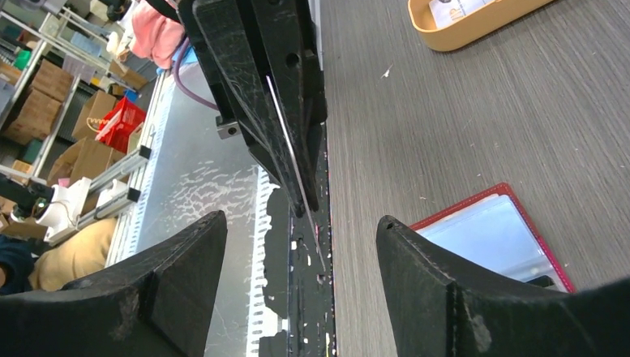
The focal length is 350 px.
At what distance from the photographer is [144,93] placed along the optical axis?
3.765 metres

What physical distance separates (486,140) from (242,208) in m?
0.345

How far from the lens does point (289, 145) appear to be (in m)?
0.187

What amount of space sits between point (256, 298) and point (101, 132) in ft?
10.817

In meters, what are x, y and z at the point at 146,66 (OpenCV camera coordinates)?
(-1.860, -1.237, 3.812)

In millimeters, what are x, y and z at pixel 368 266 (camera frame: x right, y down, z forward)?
(56, 93, 371)

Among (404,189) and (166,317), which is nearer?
(166,317)

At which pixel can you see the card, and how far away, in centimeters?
[289, 149], 18.8 centimeters

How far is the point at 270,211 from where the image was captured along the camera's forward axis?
491 millimetres

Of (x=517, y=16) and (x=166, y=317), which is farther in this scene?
(x=517, y=16)

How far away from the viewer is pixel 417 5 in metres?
0.437

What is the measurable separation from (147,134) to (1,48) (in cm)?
399.5

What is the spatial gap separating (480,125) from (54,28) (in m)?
4.803

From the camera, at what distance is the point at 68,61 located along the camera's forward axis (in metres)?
3.720

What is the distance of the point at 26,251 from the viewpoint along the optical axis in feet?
3.026

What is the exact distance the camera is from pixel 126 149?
3.072 m

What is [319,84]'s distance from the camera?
0.764ft

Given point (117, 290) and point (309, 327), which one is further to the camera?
point (309, 327)
